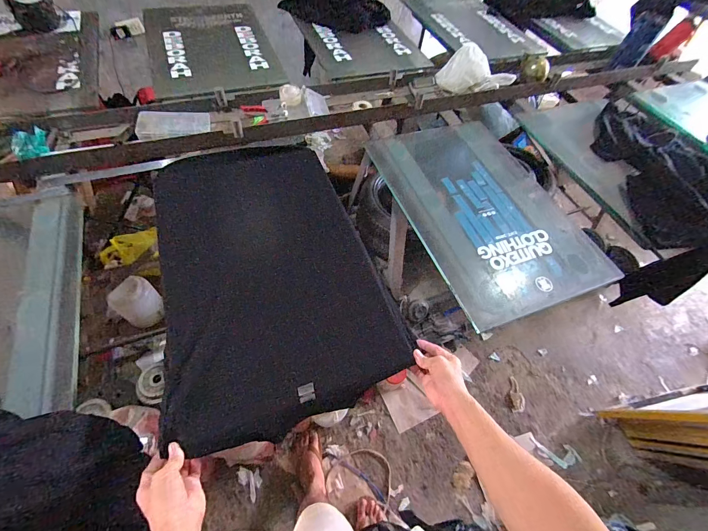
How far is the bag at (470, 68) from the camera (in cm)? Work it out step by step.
Edge pixels: (461, 45), (511, 84)
True size: about 20.8 cm
Apparent size = sqrt((511 - 461)^2 + (84 - 45)^2) = 63 px
Focal length: about 320 px
Depth = focal length * true size / apparent size = 320 * 20.8 / 63 = 105.7 cm
